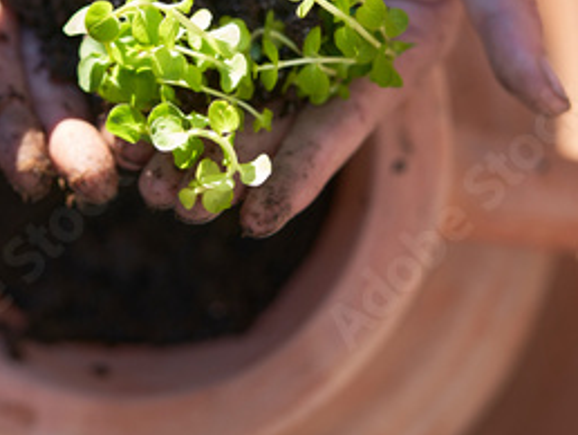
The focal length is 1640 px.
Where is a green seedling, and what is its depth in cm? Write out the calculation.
Pixel: (231, 61)
Edges: (84, 88), (406, 16)
Span in the image = √((406 - 84)² + (88 - 16)²) = 330 px
Physical span ≈ 10.5 cm
Distance from the camera = focal length × physical span / span in the image = 1640 × 10.5 / 330 = 52.2 cm
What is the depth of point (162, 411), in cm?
60.3
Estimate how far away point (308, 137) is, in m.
0.569
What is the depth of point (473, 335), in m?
0.678
